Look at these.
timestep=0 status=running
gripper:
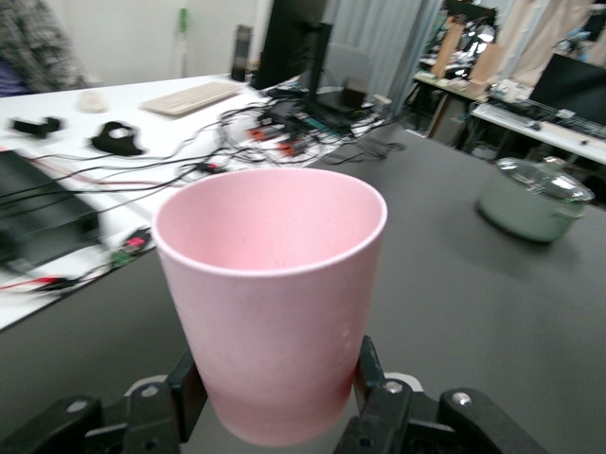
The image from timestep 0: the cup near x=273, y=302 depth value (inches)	3.2
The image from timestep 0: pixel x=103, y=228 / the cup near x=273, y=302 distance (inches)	24.8
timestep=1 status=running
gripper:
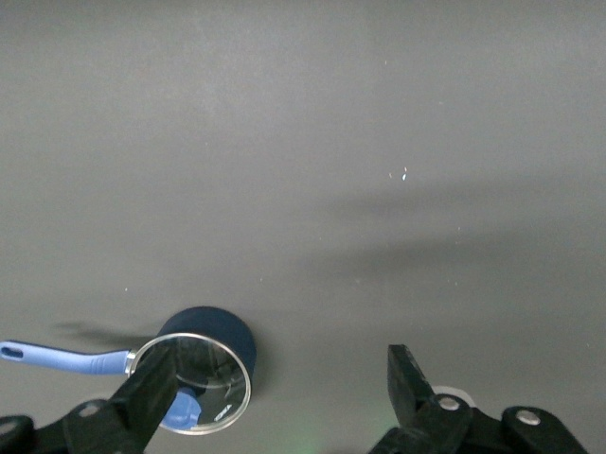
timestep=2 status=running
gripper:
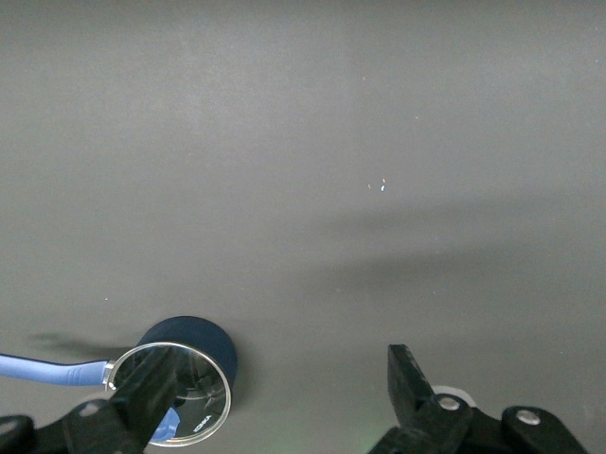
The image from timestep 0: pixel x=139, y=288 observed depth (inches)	20.9
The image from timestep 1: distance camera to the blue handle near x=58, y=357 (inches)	19.5
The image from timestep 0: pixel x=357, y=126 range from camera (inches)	53.8
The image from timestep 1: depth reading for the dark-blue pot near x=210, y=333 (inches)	20.2
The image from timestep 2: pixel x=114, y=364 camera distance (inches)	19.2
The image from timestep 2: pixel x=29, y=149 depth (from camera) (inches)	19.7
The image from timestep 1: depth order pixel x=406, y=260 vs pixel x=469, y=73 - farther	pixel x=406, y=260
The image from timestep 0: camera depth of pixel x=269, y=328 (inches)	3.3
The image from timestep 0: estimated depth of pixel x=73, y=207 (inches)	22.0
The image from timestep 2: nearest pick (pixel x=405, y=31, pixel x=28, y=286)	pixel x=405, y=31
